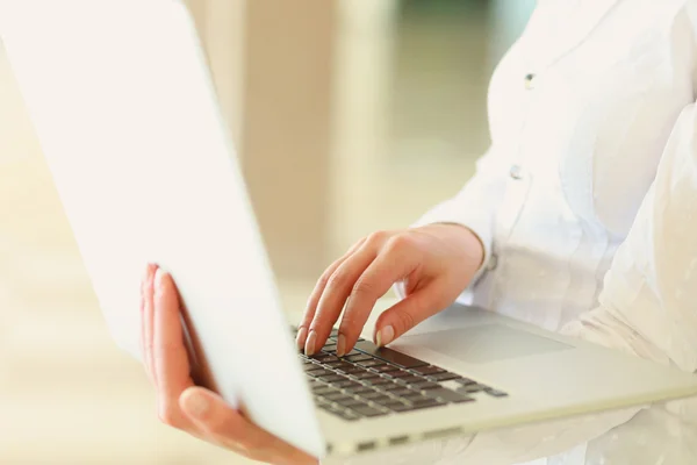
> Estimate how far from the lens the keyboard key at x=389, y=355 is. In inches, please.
approximately 46.3 inches
